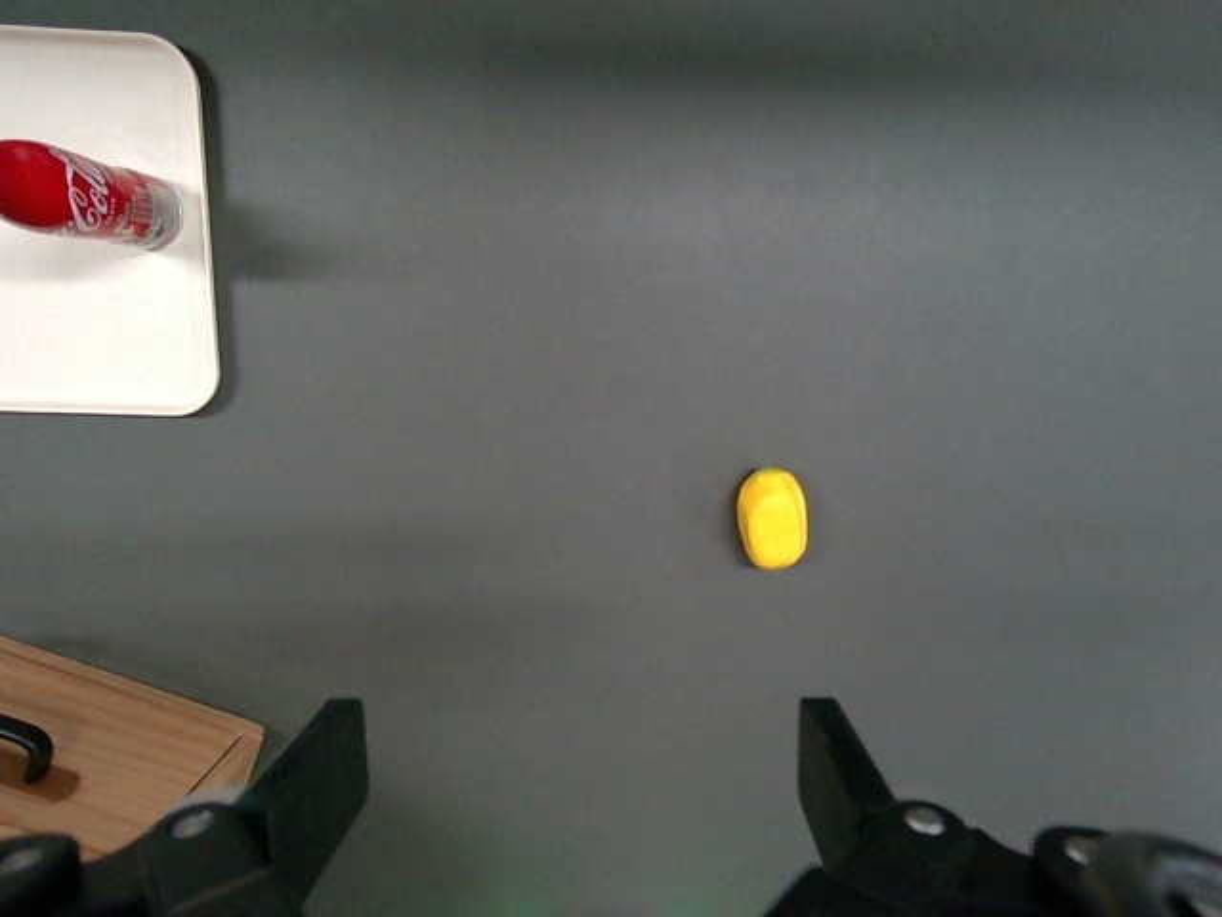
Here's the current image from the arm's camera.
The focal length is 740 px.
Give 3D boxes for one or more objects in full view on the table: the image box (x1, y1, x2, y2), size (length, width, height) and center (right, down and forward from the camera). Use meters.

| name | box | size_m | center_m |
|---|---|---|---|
| yellow computer mouse | [737, 468, 808, 569] | [0.073, 0.050, 0.043] | [0.122, 0.044, 0.574] |

